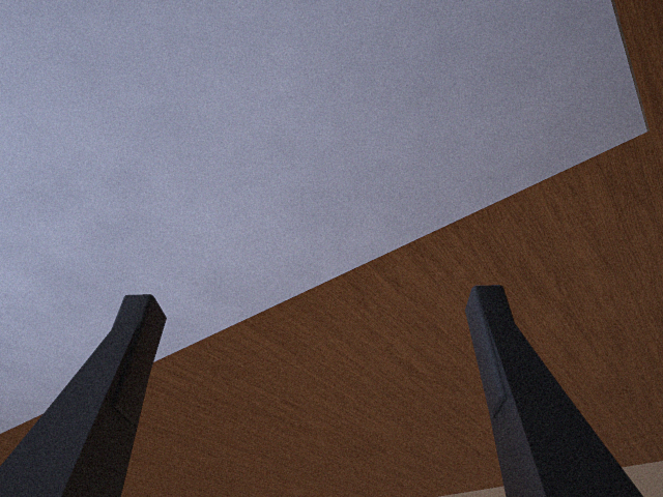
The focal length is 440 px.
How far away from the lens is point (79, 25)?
0.810 ft

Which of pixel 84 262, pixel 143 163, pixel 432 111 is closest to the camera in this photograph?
pixel 432 111

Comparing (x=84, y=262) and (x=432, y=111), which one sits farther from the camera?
(x=84, y=262)

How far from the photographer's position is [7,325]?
1.582 ft

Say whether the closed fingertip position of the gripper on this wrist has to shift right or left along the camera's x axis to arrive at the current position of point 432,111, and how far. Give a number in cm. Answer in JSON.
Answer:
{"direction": "right", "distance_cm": 7.0}

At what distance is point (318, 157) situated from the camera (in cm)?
31.0

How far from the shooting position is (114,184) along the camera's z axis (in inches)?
13.07

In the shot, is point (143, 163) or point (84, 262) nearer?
point (143, 163)

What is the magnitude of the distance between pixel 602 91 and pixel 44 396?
28.85 inches

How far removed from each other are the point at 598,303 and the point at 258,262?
1.825 meters

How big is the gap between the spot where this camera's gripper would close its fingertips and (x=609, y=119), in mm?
269

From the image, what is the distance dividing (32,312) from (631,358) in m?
2.467

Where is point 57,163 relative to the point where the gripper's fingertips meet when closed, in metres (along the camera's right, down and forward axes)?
(-0.192, -0.076, 0.202)

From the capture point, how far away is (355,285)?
5.663 feet

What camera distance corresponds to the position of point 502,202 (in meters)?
1.395

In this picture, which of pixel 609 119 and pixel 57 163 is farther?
pixel 57 163

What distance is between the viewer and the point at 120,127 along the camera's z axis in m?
0.295

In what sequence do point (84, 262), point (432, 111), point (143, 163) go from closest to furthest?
point (432, 111) < point (143, 163) < point (84, 262)

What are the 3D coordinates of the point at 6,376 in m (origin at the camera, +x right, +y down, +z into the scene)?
(-0.422, 0.166, 0.574)

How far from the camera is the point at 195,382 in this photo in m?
2.387

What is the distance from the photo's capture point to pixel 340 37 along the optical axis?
0.249 m

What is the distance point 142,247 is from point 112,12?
0.197 m

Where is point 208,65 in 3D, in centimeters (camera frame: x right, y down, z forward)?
(-7.3, -10.9, 26.3)

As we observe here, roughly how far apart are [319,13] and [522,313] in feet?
6.060

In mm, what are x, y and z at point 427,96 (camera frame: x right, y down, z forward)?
(60, -95, 275)

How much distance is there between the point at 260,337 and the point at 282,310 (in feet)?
0.821
